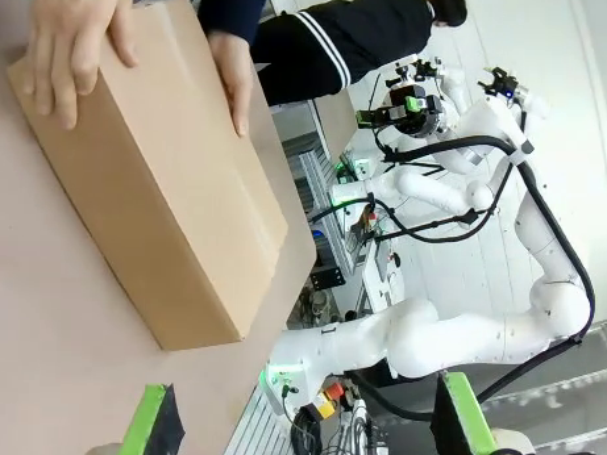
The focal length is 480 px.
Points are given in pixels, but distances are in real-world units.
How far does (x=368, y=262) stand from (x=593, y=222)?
1.875 meters

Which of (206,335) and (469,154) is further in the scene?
(469,154)

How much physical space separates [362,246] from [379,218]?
0.385m

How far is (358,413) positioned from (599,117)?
2.612 m

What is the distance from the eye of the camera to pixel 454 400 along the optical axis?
11.9 cm

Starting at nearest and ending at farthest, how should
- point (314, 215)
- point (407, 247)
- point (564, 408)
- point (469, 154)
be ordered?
point (469, 154) → point (314, 215) → point (564, 408) → point (407, 247)

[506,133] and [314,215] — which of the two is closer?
[506,133]

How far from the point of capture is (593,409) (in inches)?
101.94

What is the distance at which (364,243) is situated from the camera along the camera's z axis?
8.055ft

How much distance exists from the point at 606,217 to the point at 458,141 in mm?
2741

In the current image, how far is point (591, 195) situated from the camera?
2870mm

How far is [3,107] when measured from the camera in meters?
0.362

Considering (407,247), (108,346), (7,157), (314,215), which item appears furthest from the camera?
(407,247)

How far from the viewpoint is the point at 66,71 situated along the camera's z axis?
345mm

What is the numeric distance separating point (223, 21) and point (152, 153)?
0.279 meters

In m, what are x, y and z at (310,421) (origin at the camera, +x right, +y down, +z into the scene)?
(0.022, 0.505, 1.178)

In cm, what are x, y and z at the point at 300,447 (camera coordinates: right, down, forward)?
(-0.1, 54.8, 110.6)

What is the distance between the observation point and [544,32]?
261.5 cm

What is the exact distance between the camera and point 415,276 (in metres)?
3.643

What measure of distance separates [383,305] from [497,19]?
1.933m

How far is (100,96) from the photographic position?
369 mm

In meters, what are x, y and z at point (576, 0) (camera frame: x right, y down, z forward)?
(1.769, -1.459, 2.488)

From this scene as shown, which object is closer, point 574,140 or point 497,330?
point 497,330
